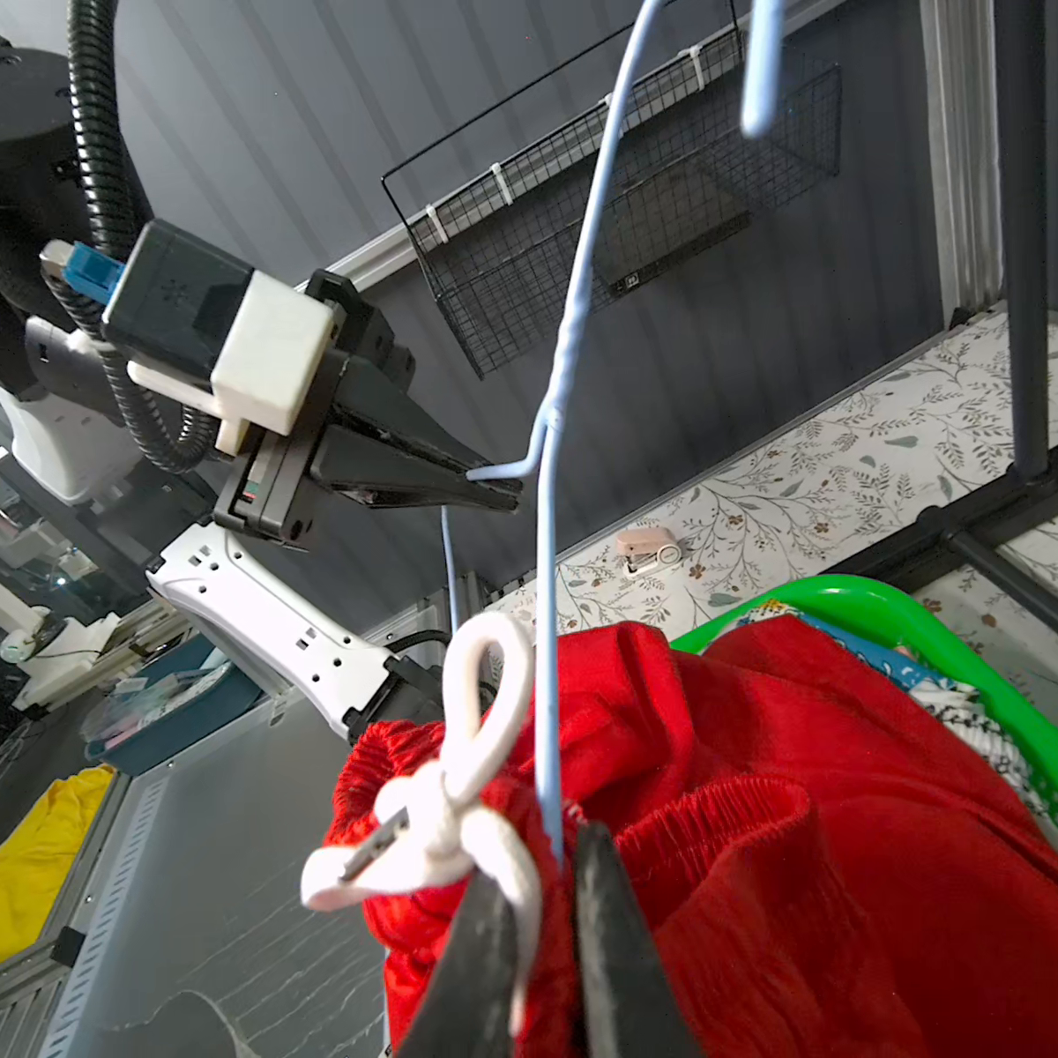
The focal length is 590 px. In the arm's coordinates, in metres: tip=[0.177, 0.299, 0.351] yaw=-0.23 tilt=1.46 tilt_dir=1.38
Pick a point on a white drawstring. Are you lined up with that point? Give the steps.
White drawstring: pixel (440, 825)
Where the gripper would land, going straight down: (560, 857)
Gap right in the image ≈ -0.008 m
Gap up in the image ≈ -0.005 m (measured in the arm's xy plane; from this camera angle, the point appears above the landing spot)
Image right, in the arm's axes = (cos(yaw), sin(yaw)) = (cos(-0.23), sin(-0.23)) = (0.974, -0.228)
Image up, in the arm's axes = (-sin(yaw), cos(yaw)) = (0.228, 0.974)
Move = gap right × image right + gap up × image up = -0.008 × (0.974, -0.228) + (-0.005) × (0.228, 0.974) = (-0.009, -0.003) m
New position = tip + move = (0.177, 0.299) + (-0.009, -0.003) = (0.168, 0.296) m
Length of the move = √((-0.009)² + (-0.003)²) = 0.009 m
Lined up (within 0.02 m)? 0.009 < 0.02, so yes
